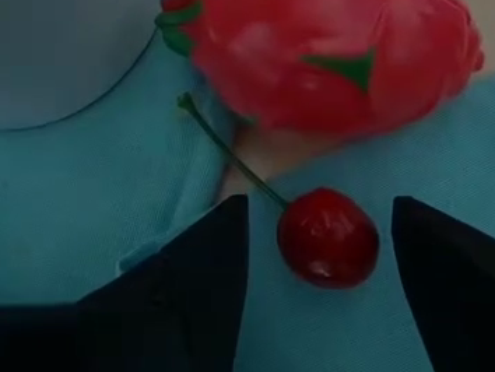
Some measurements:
Let's figure out how wide the tiny red cherry is. A rough figure will do.
about 1 in
Tell me the distance from the camera to the tiny red cherry. A rough figure will do.
about 4 in
Please report the distance between the lens and the larger red fruit. A rough figure will do.
about 3 in
